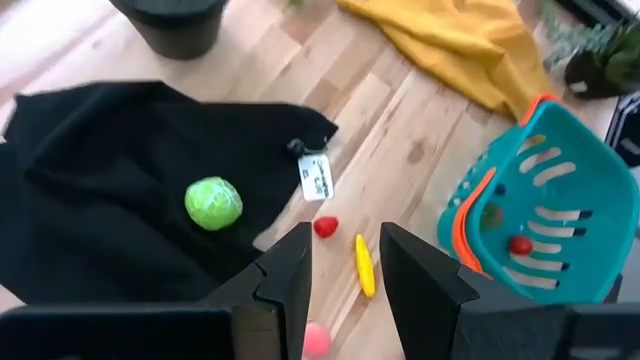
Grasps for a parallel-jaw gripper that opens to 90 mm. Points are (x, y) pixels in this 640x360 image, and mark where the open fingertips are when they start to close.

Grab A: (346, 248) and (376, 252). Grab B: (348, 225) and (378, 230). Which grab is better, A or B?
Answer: A

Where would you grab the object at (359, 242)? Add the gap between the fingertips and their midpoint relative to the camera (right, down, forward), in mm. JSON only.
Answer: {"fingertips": [[346, 264], [377, 262]], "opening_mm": 38, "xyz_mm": [45, 90, 361]}

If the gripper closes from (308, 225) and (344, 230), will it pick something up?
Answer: Yes

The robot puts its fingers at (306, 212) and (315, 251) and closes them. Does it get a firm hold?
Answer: No

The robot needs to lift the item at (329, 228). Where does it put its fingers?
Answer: [[320, 208], [332, 245]]

